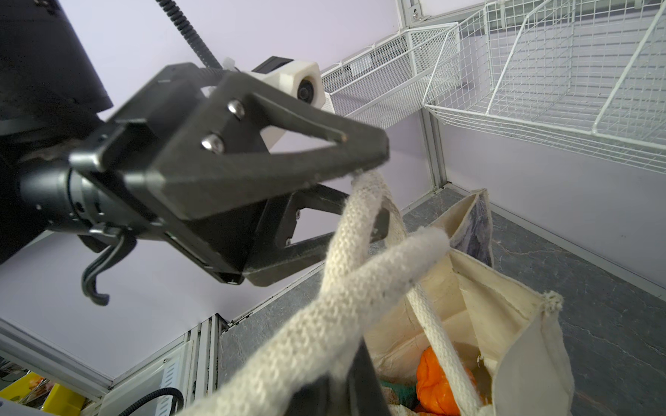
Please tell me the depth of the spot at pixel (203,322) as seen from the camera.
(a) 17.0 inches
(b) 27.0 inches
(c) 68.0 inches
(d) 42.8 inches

(b)

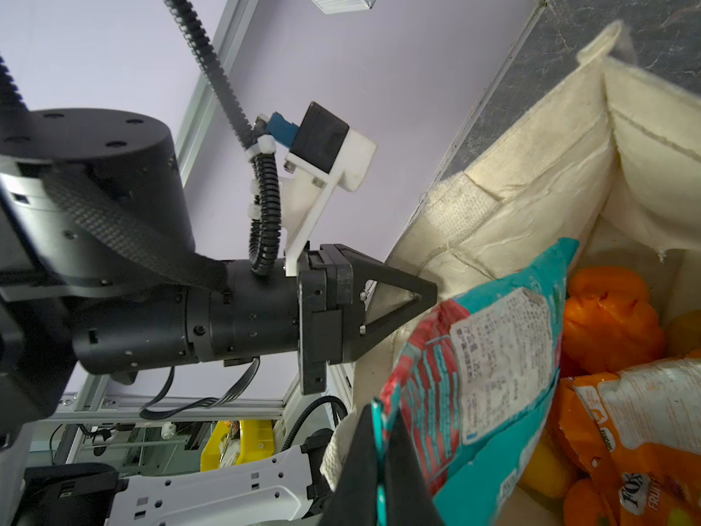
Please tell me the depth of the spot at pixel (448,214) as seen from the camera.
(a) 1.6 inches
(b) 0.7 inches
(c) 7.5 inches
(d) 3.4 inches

(c)

